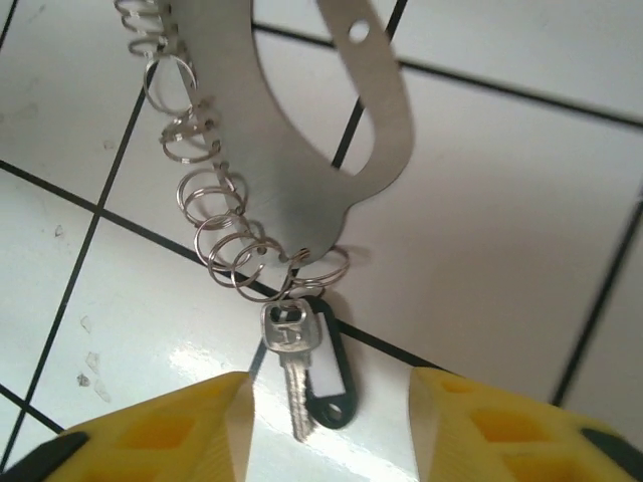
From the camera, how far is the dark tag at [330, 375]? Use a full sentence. The distance from the camera to the dark tag at [330, 375] is 14.8 centimetres.
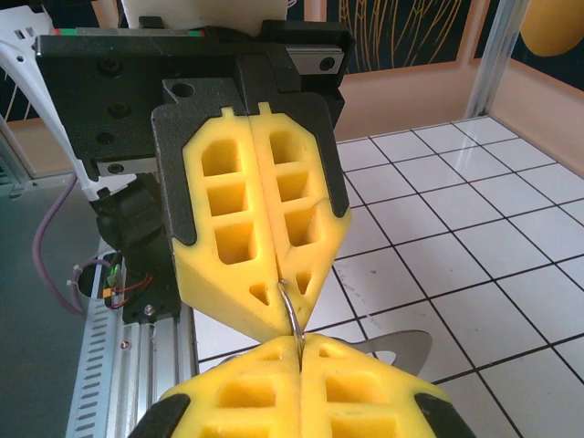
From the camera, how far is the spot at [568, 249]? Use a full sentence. The distance from the camera to the spot at [568, 249] is 52.2 centimetres.
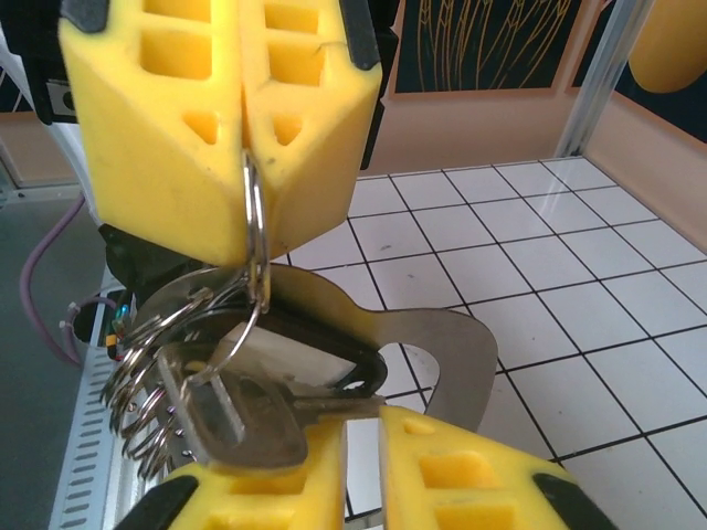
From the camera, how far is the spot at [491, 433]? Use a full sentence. The distance from the camera to the spot at [491, 433] is 42.2 centimetres.
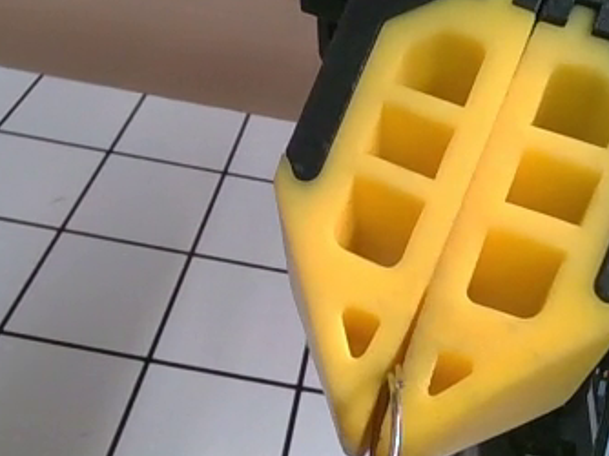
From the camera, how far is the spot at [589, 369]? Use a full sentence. The distance from the camera to the spot at [589, 369] is 9.5 centimetres.
